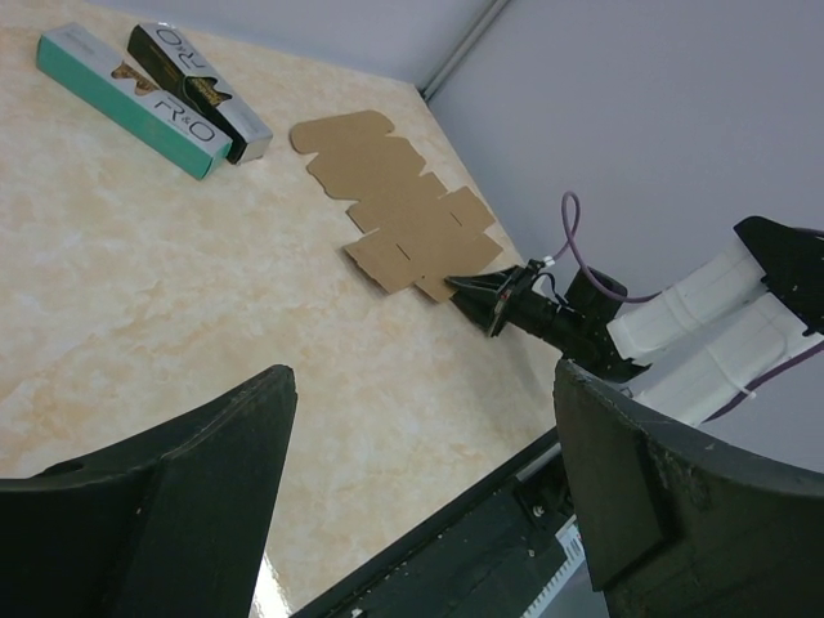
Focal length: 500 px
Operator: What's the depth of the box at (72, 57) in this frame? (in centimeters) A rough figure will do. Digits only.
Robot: 49
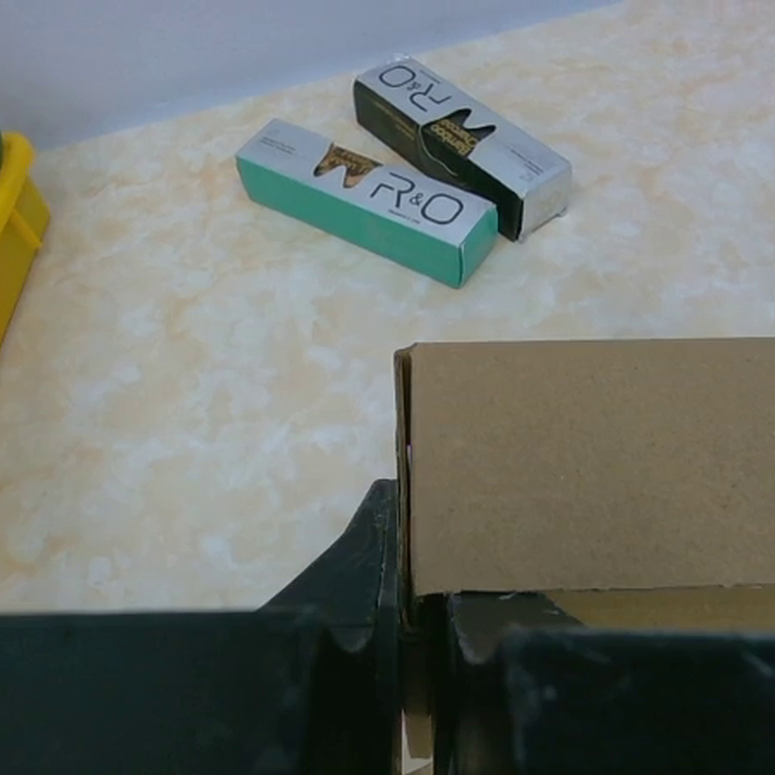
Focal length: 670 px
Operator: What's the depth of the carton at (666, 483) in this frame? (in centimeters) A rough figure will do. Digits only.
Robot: 9
